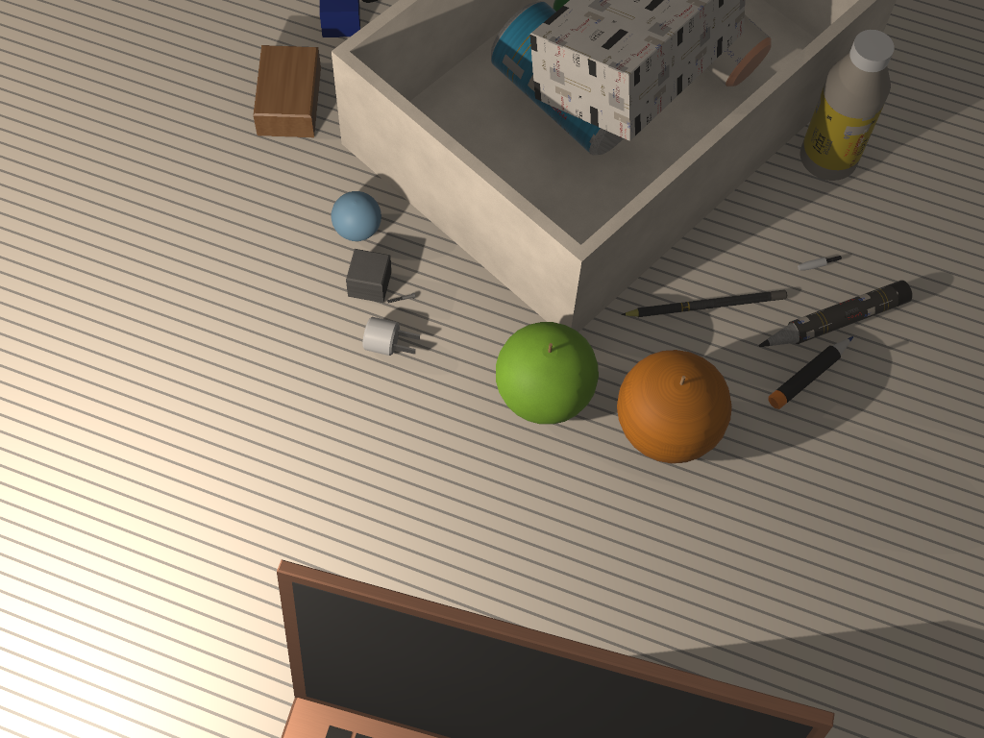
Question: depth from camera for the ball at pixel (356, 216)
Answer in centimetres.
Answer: 112.9

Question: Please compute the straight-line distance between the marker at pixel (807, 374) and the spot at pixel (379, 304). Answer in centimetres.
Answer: 33.6

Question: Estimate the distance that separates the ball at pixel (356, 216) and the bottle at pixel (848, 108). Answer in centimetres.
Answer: 39.1

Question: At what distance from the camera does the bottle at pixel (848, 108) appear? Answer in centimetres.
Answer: 111.6

